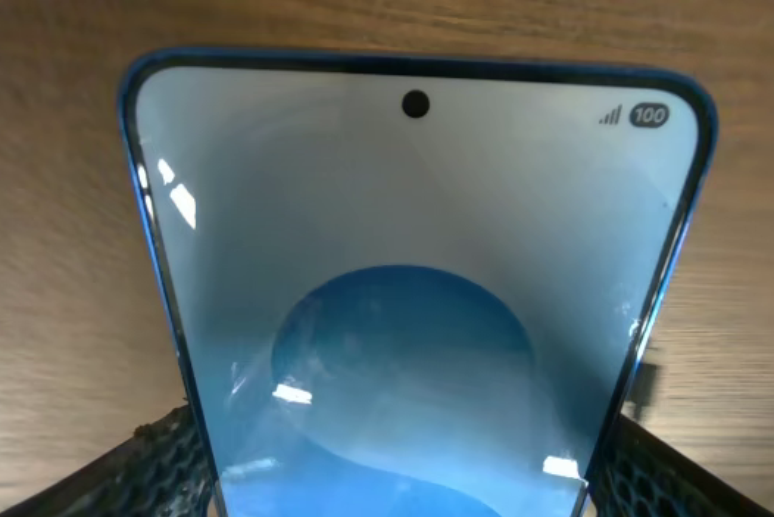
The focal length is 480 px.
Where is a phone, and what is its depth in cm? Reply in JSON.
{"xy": [415, 211], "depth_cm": 6.6}
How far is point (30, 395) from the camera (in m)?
0.165
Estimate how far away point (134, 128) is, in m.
0.060
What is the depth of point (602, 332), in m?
0.074
